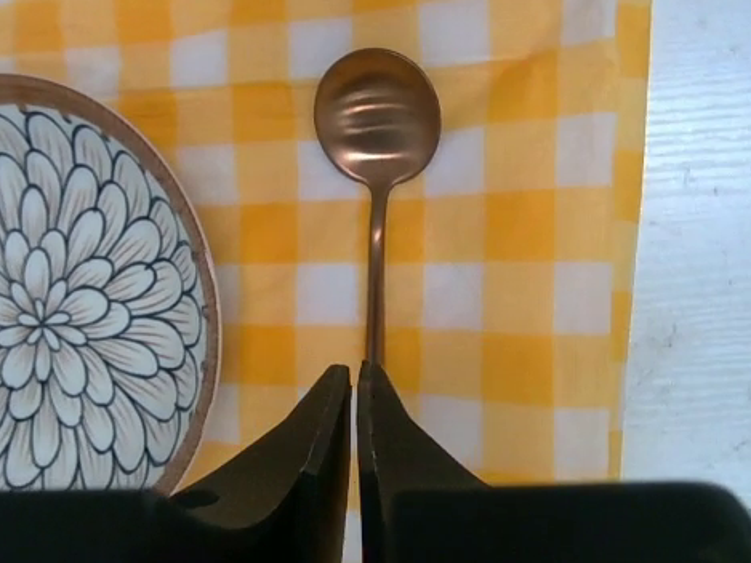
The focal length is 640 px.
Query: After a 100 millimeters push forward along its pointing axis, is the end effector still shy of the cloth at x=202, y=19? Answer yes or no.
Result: yes
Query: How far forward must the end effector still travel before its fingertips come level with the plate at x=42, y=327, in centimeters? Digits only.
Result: 9.0
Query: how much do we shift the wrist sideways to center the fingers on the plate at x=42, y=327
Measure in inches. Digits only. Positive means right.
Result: -5.7
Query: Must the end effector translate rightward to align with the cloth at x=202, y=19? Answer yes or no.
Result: no
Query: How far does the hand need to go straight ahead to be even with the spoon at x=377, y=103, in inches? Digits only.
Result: 4.7
